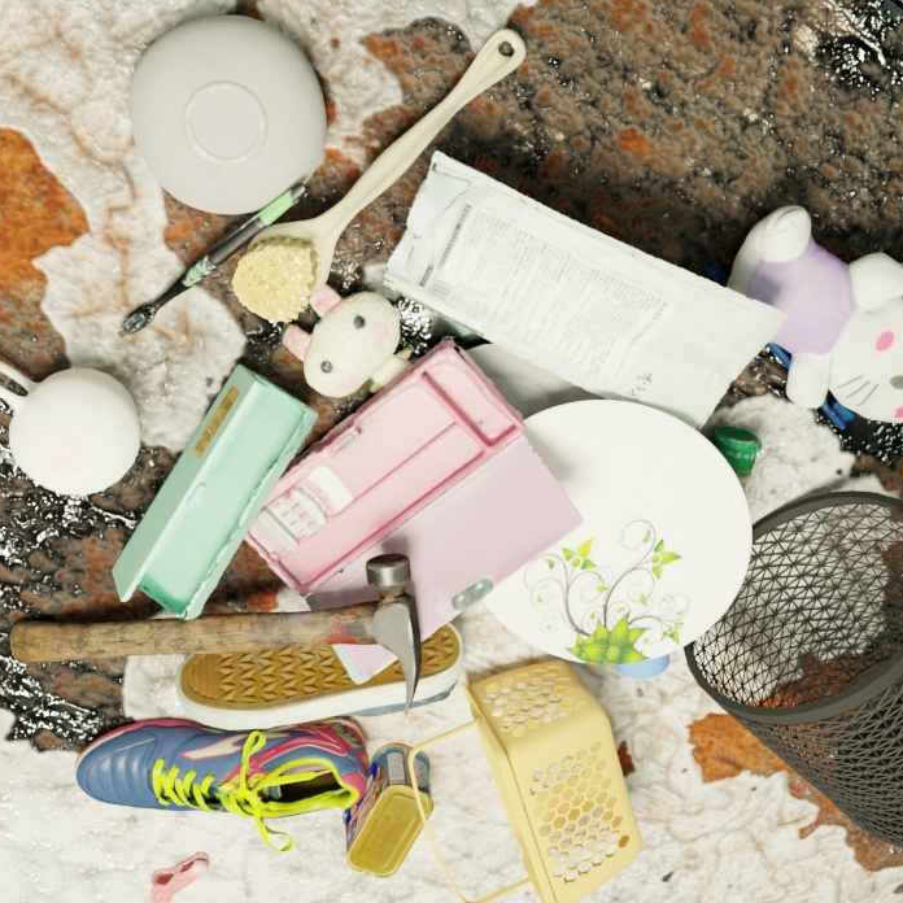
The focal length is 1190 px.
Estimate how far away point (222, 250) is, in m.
0.835
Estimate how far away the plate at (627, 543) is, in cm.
95.0
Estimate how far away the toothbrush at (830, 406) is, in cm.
95.8
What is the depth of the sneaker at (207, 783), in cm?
98.3
